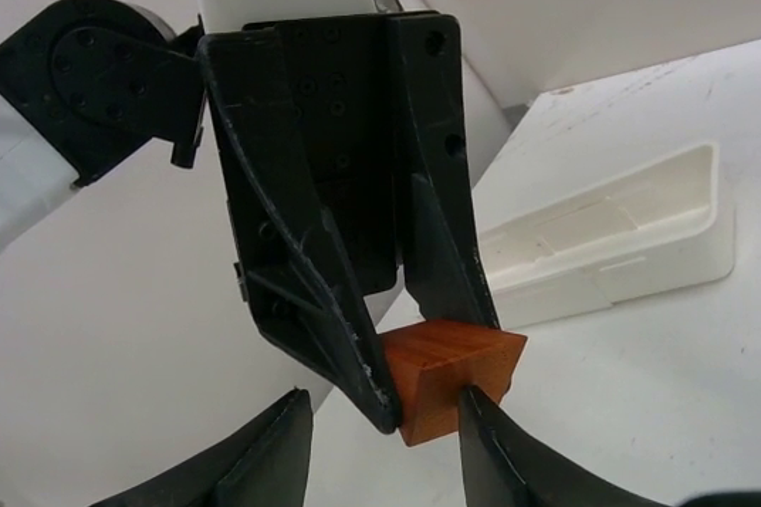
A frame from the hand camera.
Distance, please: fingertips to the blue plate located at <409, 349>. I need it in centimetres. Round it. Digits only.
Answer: Blue plate not found.
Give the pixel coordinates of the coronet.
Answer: Can't see any coronet.
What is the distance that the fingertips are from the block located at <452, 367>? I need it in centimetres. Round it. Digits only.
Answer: 2
